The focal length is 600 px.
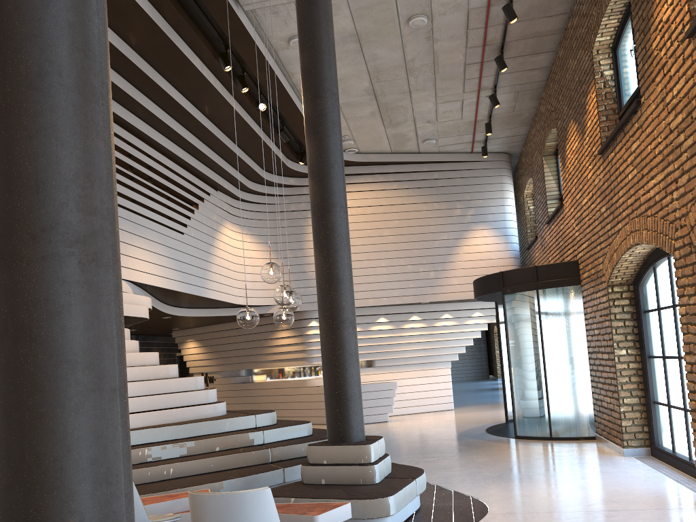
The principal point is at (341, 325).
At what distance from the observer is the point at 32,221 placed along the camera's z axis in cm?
151

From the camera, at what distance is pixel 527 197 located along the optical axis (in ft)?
48.0

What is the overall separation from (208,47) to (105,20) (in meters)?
7.35

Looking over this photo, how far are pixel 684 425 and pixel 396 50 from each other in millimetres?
6570

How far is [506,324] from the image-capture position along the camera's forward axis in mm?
9962

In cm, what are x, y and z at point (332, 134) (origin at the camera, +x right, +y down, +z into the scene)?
(-9, -191, 596)

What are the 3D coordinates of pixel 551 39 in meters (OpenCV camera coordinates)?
(3.22, -4.37, 9.16)

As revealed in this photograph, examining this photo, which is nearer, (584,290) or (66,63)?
(66,63)

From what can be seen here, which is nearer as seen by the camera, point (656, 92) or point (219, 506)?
point (219, 506)

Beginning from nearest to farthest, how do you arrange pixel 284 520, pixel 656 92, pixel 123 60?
pixel 284 520, pixel 656 92, pixel 123 60

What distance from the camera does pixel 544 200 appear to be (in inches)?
464

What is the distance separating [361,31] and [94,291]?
8126 millimetres

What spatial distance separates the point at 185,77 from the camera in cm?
873

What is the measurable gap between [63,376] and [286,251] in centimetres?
1253

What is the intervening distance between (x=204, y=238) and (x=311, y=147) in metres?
6.02

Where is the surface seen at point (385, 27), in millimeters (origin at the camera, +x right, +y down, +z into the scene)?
(622, -4217, 8472)

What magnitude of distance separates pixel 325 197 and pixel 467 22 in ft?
14.6

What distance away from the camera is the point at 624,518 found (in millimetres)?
5050

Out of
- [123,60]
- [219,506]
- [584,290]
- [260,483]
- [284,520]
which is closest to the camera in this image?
[219,506]

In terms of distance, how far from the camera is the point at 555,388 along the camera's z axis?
940 cm

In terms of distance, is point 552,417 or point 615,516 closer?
point 615,516

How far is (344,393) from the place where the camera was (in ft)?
19.0

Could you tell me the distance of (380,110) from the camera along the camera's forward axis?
1131 centimetres
